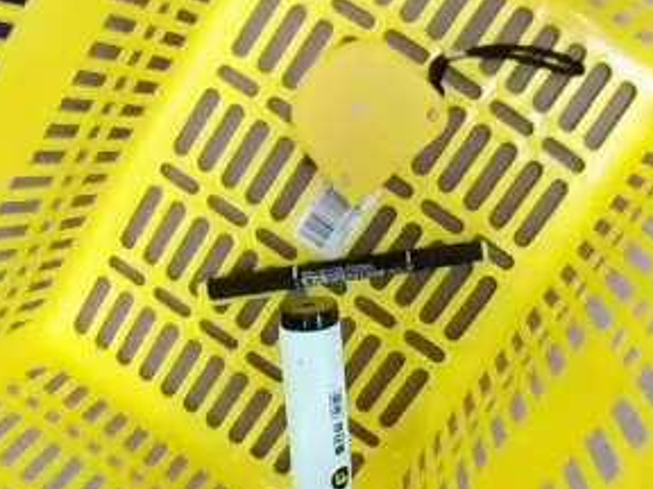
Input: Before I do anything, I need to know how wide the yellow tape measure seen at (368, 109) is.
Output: It measures about 5.9 cm.
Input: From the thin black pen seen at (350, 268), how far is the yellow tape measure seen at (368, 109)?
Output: Around 7.2 cm, point to point.
